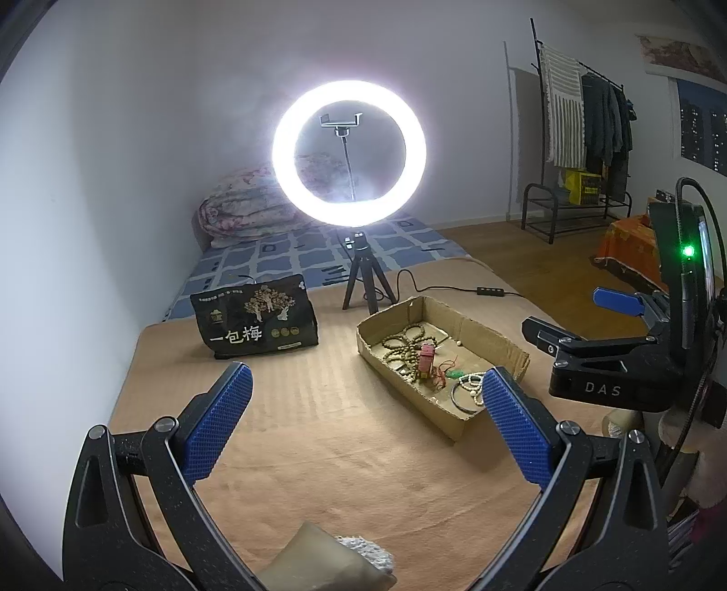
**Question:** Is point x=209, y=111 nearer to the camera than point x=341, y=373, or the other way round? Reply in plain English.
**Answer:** Point x=341, y=373 is nearer.

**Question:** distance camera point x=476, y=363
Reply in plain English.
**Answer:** Roughly 448 mm from the viewpoint.

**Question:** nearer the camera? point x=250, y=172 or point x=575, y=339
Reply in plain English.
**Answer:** Point x=575, y=339 is closest.

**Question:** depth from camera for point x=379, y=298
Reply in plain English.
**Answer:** That's 675 mm.

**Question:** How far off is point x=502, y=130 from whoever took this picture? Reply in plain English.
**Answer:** Its depth is about 1751 mm.

